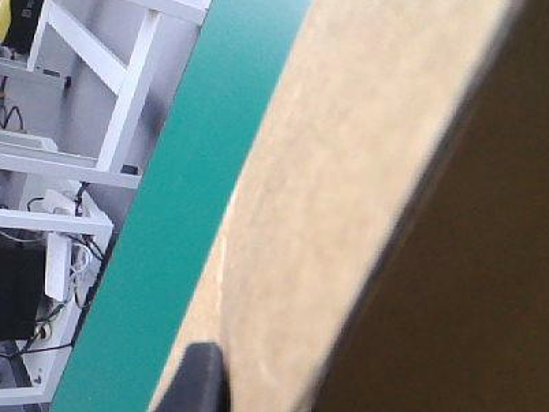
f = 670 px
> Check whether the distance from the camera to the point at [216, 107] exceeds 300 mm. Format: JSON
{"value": true}
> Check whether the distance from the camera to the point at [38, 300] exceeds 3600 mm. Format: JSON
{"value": false}
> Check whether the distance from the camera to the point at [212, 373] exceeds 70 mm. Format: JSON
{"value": true}
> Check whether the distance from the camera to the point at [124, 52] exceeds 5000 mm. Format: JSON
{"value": false}
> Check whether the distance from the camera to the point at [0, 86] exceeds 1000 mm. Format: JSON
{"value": true}
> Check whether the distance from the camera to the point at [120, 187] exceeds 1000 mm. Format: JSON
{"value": true}
